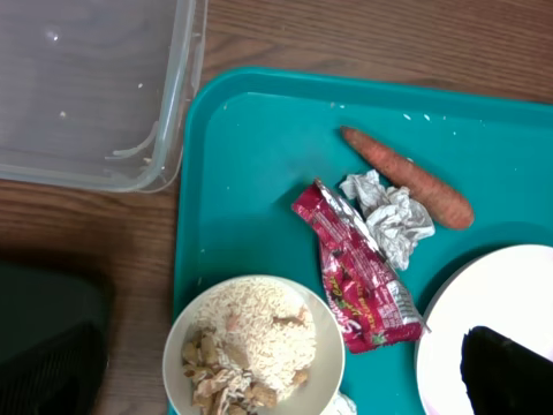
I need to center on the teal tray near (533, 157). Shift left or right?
Right
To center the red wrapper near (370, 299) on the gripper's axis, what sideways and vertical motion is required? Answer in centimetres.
6.2 cm right / 10.7 cm down
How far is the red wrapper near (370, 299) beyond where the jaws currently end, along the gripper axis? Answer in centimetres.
14.7 cm
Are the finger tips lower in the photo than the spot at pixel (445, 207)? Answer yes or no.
Yes
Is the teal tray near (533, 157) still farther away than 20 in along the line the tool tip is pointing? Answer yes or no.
No
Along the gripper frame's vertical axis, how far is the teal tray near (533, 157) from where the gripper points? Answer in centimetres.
3.0 cm down
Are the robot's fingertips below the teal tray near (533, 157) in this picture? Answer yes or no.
Yes
